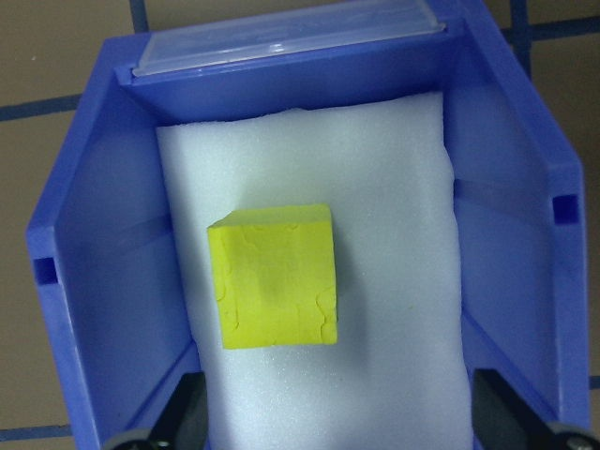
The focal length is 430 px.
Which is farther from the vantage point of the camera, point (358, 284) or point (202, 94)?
point (358, 284)

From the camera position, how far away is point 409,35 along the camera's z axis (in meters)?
0.211

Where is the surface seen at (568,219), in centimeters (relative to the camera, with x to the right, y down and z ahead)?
(9.2, -0.2, 15.0)

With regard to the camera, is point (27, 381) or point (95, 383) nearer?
point (95, 383)

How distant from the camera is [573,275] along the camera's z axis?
153 millimetres

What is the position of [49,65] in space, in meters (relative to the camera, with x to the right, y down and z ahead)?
(-0.169, -0.106, 0.287)

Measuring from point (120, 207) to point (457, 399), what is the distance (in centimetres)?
23.1

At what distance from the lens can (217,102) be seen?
0.244m

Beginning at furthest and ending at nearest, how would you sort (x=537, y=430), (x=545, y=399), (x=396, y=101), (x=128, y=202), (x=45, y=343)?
(x=45, y=343) > (x=396, y=101) > (x=128, y=202) > (x=545, y=399) > (x=537, y=430)

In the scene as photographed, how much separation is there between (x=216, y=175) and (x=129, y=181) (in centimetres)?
5.2

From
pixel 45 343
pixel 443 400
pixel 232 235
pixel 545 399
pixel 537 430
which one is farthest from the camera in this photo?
pixel 45 343

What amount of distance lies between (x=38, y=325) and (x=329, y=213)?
242mm

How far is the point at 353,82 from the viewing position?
0.777ft

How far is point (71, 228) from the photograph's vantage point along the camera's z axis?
0.584 ft

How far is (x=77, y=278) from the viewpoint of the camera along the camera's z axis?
0.179 meters

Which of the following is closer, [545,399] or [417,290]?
[545,399]

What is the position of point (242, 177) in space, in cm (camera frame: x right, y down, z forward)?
(-3.7, -2.9, 26.2)

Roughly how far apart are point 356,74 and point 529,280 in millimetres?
133

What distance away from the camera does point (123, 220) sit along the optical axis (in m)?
0.219

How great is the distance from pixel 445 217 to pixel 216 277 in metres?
0.139

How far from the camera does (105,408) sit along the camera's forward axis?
7.39 inches

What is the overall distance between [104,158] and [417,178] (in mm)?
169

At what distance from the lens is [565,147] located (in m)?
0.152
